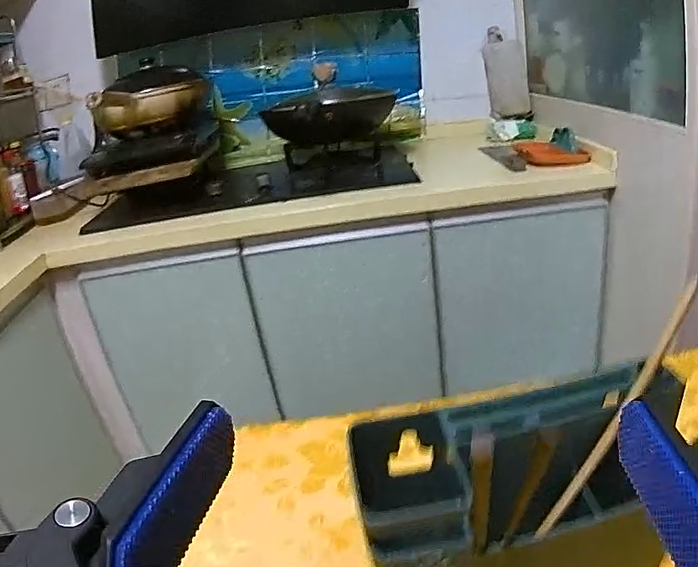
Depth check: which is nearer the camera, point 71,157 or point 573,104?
point 573,104
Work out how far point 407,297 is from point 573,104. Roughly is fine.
60 centimeters
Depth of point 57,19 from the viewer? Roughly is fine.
122 centimeters
